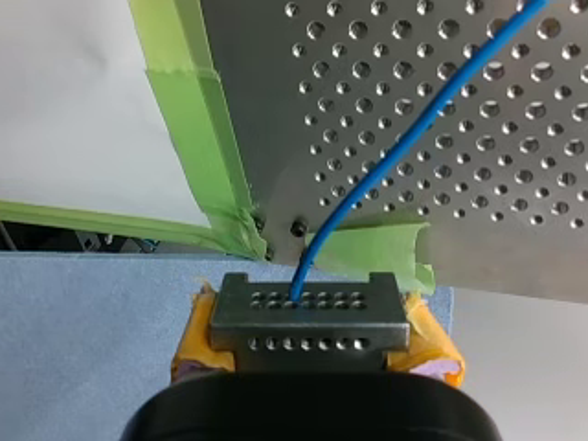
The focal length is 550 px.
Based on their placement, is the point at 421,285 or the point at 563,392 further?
the point at 563,392

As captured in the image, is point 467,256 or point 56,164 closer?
point 467,256

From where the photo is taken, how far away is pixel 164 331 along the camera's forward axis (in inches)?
18.34

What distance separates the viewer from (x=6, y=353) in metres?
0.509

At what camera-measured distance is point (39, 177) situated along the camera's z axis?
422 millimetres

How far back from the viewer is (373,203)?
0.334 m

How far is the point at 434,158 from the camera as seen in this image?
297mm

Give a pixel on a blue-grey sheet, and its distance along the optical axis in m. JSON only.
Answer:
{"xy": [24, 339], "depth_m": 0.494}

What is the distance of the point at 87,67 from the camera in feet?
1.064

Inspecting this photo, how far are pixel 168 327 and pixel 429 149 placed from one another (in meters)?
0.275

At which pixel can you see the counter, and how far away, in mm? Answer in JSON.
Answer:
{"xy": [550, 184], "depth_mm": 287}

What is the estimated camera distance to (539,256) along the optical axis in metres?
0.325

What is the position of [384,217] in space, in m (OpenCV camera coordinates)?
(0.056, -0.002, 0.340)

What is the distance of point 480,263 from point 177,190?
20.7 cm

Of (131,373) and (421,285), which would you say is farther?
(131,373)

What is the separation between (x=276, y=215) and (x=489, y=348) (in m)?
0.453

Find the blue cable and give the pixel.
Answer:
(407, 140)

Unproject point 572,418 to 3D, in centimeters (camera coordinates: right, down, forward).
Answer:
(36.9, 26.2, 72.7)

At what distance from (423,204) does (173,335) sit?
253mm

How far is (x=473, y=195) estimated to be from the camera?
30.8 cm
